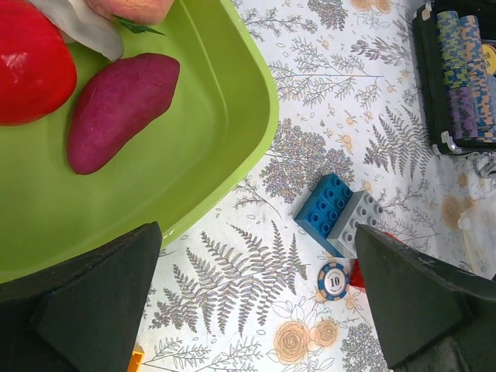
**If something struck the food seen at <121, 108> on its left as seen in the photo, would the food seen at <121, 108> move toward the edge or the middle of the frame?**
the middle

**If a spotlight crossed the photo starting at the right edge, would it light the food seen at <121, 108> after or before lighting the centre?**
after

